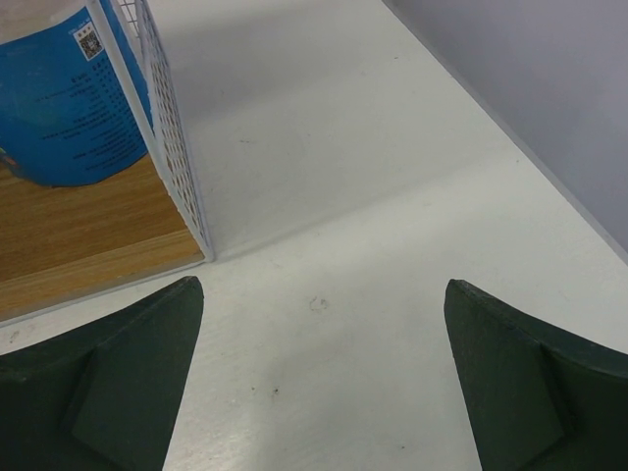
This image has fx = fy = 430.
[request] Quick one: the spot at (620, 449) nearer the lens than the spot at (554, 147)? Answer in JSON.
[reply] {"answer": true}
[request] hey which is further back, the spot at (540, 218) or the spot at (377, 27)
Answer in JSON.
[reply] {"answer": "spot at (377, 27)"}
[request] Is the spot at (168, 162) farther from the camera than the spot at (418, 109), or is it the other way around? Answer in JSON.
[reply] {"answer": "spot at (418, 109)"}
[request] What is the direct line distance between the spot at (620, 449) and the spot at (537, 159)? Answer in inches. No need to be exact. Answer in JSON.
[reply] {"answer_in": 13}
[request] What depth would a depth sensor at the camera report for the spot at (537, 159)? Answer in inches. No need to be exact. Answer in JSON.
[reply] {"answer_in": 13}
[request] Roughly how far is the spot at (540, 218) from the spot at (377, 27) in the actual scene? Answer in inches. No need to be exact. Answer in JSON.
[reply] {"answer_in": 9}
